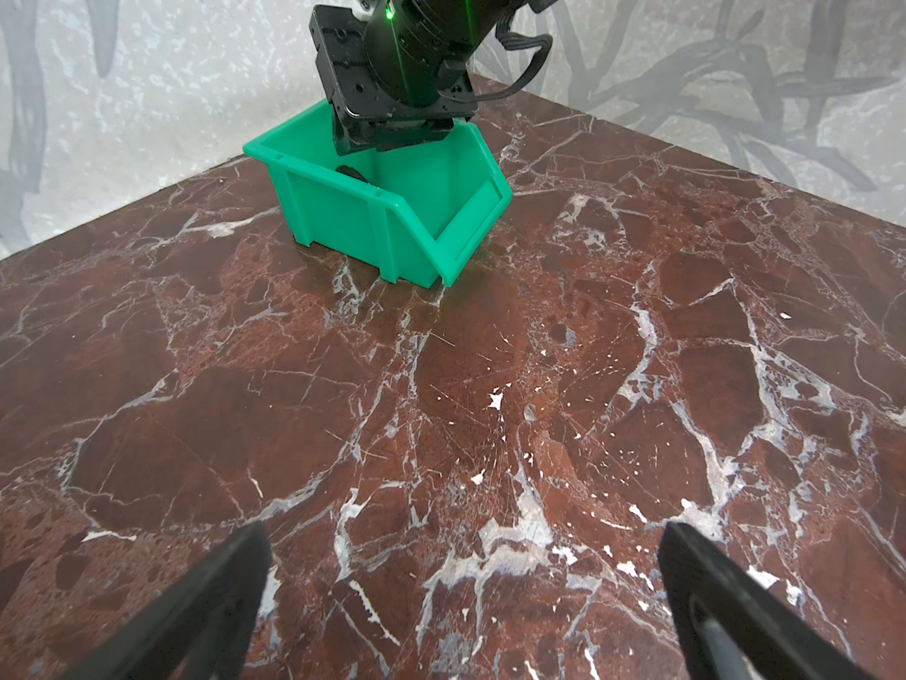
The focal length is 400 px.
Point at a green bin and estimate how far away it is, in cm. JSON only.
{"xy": [409, 221], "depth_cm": 27.2}
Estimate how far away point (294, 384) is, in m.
0.271
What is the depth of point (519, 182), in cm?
43.0
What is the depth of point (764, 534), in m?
0.219
